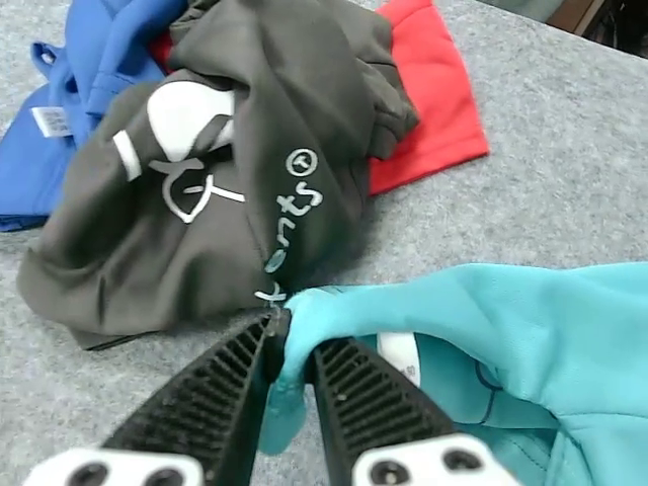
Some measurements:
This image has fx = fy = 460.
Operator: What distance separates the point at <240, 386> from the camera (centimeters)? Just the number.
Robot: 9.9
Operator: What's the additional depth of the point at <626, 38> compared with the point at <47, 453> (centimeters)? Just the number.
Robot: 112.4
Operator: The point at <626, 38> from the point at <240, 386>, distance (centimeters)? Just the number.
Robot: 164.5
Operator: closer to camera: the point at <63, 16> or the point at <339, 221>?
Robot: point at <339, 221>
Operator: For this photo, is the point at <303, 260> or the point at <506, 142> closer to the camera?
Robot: point at <303, 260>
